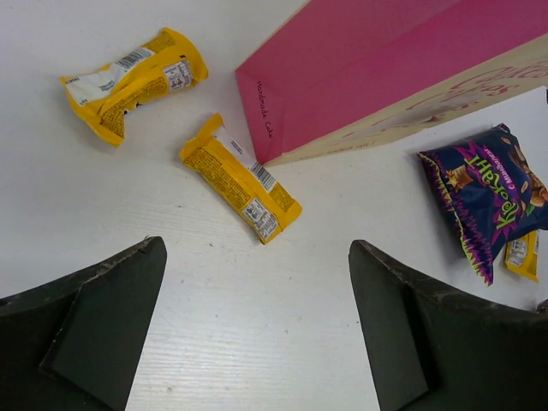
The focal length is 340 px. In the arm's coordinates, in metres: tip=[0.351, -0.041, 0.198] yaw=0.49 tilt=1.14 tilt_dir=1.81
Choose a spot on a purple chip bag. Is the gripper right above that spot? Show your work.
Purple chip bag: pixel (491, 197)
Going straight down, the gripper lands at: (168, 260)
Offset right in the picture ≈ 0.405 m
Offset up in the picture ≈ 0.089 m
Picture right, in the arm's axes = (cos(yaw), sin(yaw)) = (cos(0.49), sin(0.49)) = (0.882, 0.471)
Picture up, in the arm's axes = (-sin(yaw), cos(yaw)) = (-0.471, 0.882)
Move = offset right · picture right + offset up · picture up = 0.405 · (0.882, 0.471) + 0.089 · (-0.471, 0.882) = (0.315, 0.269) m
Target = tip + move = (0.351, -0.041) + (0.315, 0.269) = (0.666, 0.228) m
Distance to move = √(0.315² + 0.269²) = 0.414 m
Lined up (within 0.02 m)? 0.414 ≥ 0.02, so no
